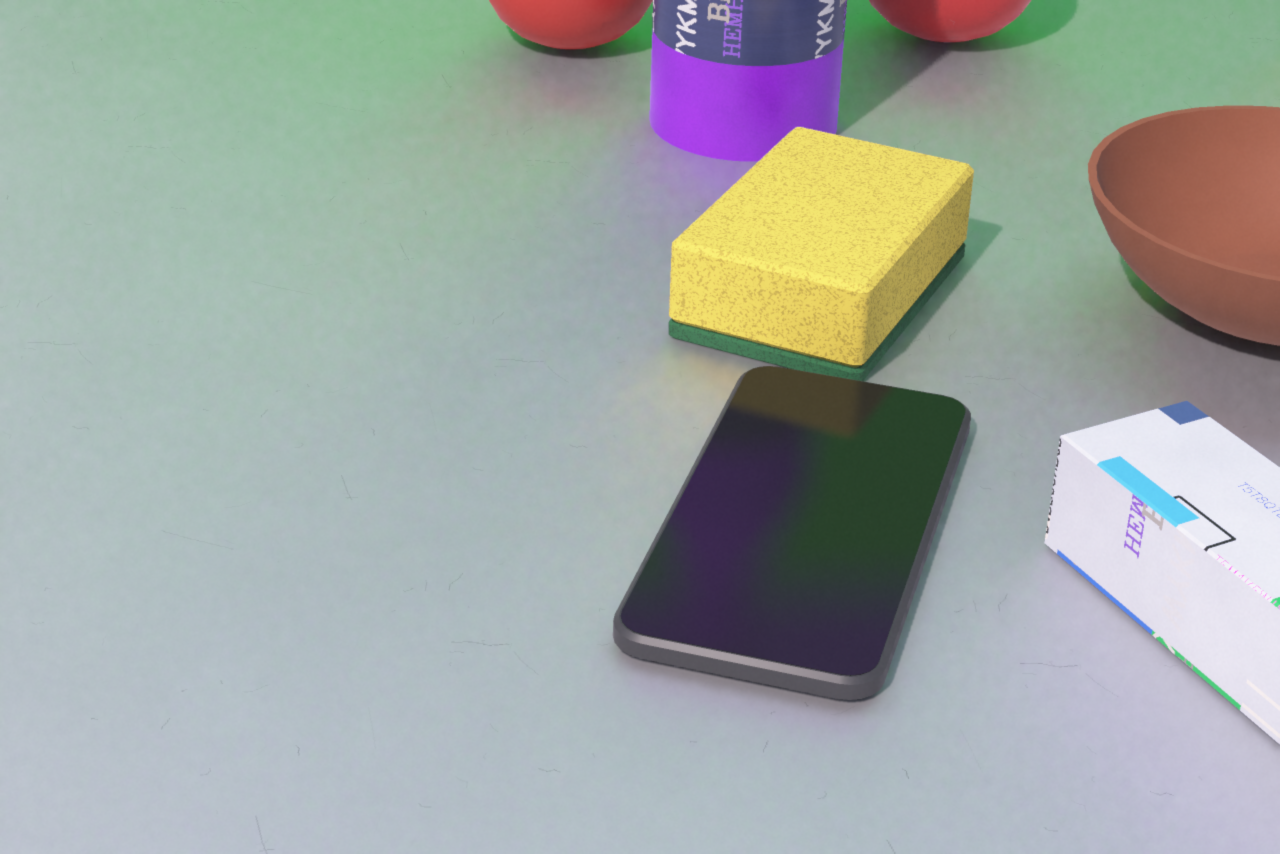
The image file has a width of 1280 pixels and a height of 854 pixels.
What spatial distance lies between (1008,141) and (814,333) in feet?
0.70

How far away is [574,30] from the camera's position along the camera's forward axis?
3.152 feet

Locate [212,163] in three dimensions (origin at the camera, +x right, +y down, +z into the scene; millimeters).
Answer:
(-164, -101, 882)

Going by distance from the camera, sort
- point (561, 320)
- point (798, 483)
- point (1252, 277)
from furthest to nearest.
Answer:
point (561, 320) > point (1252, 277) > point (798, 483)

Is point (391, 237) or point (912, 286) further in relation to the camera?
point (391, 237)

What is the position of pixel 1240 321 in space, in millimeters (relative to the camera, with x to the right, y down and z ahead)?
(197, -35, 755)

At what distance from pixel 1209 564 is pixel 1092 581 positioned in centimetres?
5.5

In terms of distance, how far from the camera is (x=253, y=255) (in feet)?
2.69

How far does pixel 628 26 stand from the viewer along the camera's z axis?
3.195 feet

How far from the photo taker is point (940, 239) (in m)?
0.80

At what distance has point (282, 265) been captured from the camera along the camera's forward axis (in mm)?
812

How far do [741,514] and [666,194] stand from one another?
9.09 inches

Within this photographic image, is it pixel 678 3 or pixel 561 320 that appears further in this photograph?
pixel 678 3

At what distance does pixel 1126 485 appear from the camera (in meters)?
0.63

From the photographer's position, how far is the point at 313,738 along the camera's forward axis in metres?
0.59

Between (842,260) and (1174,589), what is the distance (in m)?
0.18

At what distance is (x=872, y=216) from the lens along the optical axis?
776mm
